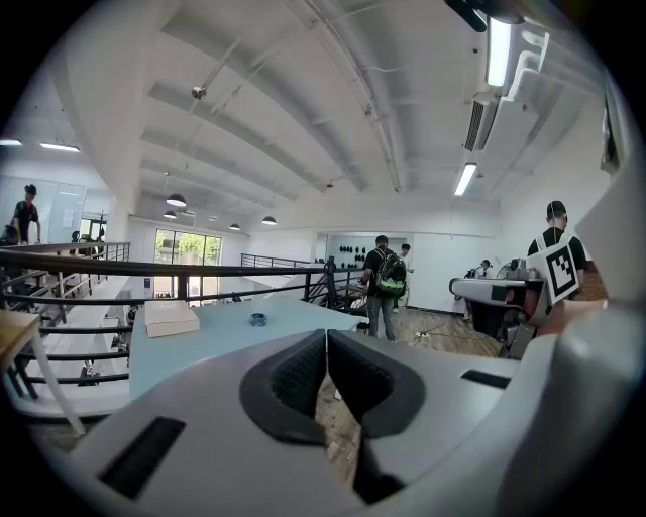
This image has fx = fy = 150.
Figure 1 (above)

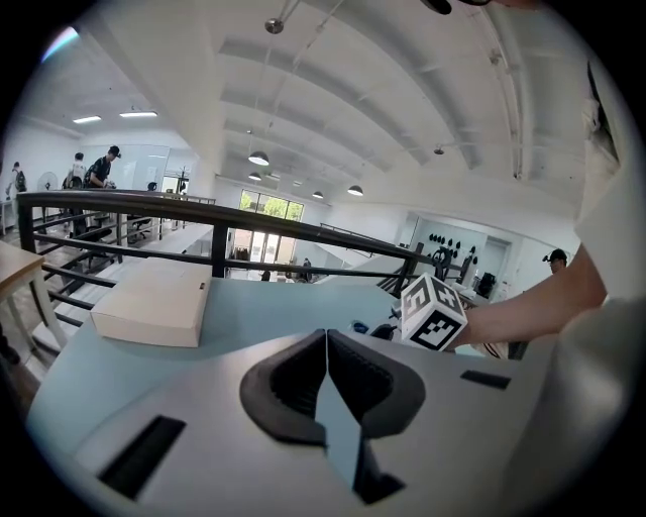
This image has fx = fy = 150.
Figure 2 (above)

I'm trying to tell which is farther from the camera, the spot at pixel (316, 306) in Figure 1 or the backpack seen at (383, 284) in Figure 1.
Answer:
The backpack seen at (383, 284) in Figure 1
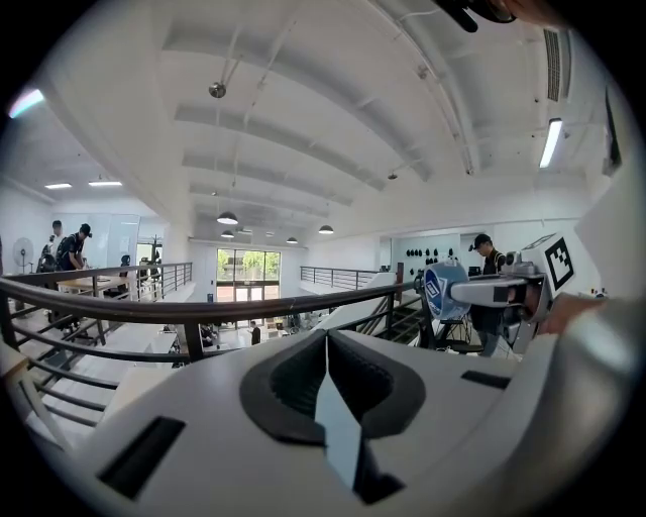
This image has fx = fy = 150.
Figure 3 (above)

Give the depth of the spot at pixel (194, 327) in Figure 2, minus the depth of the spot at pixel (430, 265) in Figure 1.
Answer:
-3.48 meters
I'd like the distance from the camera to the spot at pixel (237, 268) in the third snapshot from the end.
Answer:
Approx. 1.14 meters
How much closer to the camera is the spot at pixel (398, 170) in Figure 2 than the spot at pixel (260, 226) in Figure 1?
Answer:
2.22 meters
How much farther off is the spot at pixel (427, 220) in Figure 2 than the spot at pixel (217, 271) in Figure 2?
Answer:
Approx. 4.53 meters
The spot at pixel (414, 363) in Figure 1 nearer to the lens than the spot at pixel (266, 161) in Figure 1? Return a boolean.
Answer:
True
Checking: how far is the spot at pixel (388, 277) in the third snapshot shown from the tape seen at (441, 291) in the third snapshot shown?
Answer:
Approx. 3.70 meters
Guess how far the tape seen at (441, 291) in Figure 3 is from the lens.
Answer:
Approx. 0.19 meters
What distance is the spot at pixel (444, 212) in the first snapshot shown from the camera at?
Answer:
Approx. 3.53 meters
